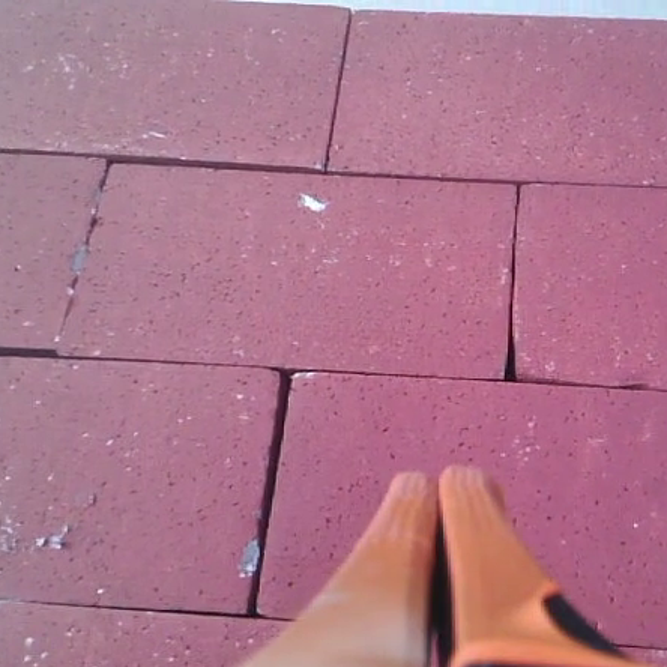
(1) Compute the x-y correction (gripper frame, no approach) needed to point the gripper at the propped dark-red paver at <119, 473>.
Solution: Go 160 mm left and 127 mm down.
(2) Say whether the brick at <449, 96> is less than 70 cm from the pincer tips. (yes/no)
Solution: Yes
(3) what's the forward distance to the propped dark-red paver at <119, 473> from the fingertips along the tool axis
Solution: 225 mm from the fingertips.
